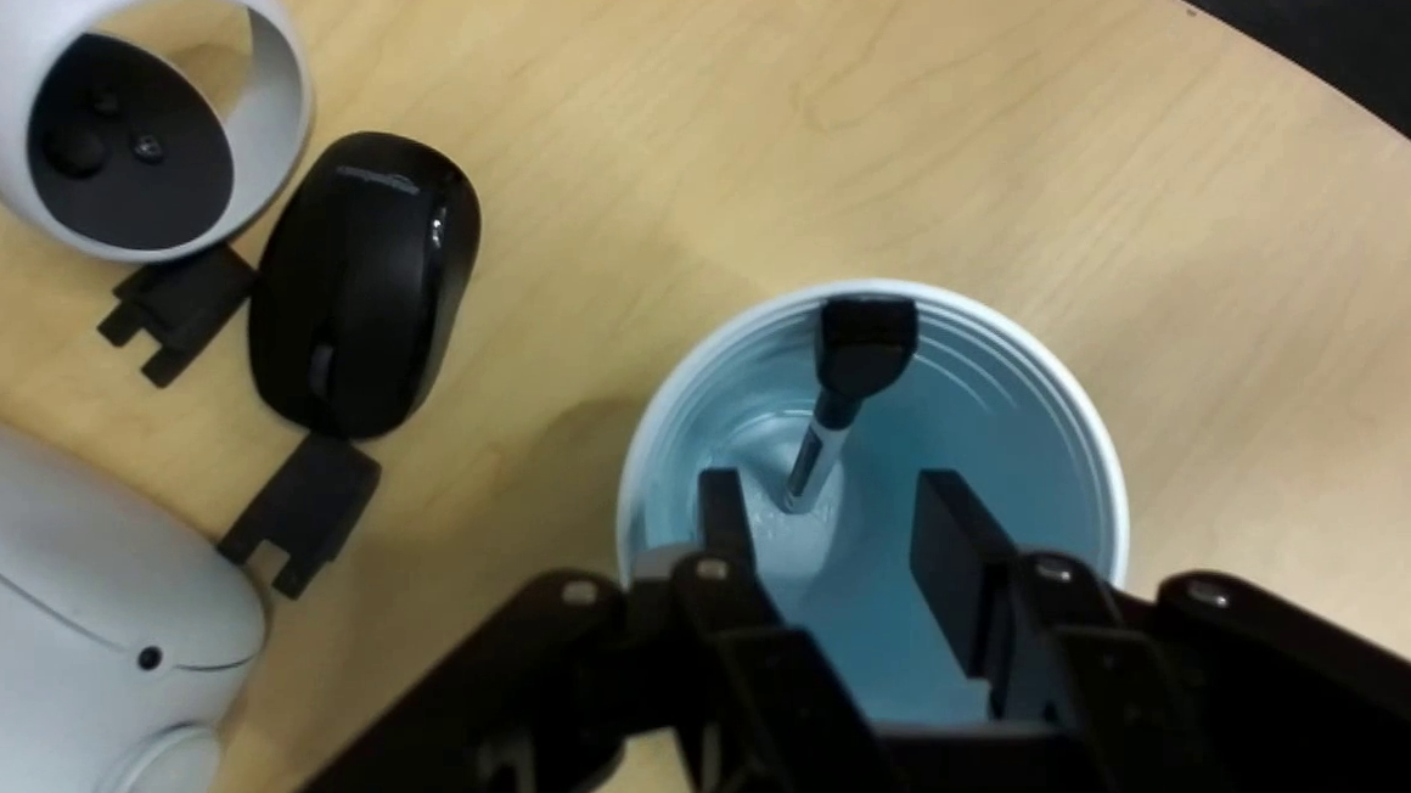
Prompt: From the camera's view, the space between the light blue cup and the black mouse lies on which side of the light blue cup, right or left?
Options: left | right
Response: left

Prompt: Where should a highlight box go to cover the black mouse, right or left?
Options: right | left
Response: left

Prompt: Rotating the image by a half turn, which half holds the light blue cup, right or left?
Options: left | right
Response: left

